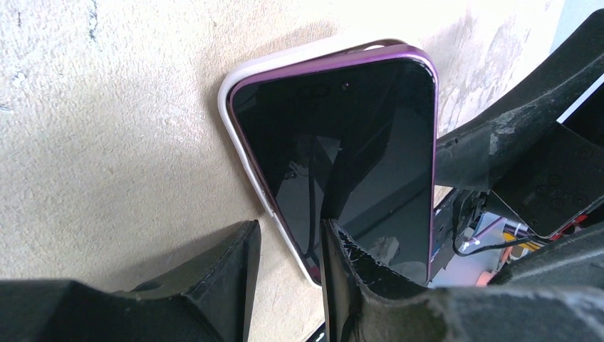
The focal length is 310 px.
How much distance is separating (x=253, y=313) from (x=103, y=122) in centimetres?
13.0

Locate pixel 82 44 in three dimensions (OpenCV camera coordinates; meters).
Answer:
(-0.062, -0.036, 0.084)

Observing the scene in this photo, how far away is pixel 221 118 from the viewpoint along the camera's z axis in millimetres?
121

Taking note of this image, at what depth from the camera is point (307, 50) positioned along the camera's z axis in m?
0.140

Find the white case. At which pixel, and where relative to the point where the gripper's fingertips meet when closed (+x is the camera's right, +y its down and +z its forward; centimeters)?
[222, 102], offset (-2.3, -5.2, -3.5)

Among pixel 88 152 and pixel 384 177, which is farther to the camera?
pixel 384 177

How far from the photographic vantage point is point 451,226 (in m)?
0.396

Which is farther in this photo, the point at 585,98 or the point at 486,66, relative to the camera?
the point at 486,66

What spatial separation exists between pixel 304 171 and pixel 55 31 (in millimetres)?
91

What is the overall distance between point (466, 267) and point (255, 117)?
584 mm

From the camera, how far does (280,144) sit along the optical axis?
0.122 meters

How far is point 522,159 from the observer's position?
17.3 centimetres

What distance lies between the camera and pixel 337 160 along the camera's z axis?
0.131 metres

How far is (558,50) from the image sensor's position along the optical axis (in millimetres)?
150

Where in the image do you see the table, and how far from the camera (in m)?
[107, 142], 0.096 m

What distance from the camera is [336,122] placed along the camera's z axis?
120 mm

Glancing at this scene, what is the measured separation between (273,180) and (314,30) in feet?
0.235

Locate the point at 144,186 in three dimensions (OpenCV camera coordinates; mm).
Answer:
(-58, 4, 108)
